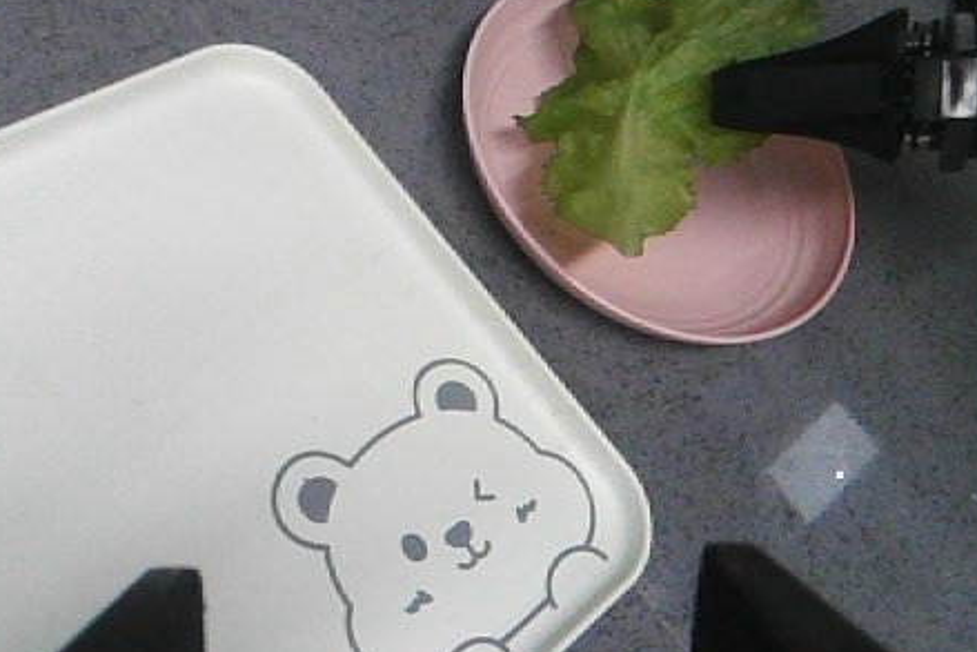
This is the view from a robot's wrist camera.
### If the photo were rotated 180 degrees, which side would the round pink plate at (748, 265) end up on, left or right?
Left

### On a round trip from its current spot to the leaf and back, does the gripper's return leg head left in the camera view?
Yes

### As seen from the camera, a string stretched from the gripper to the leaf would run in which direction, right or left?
Right

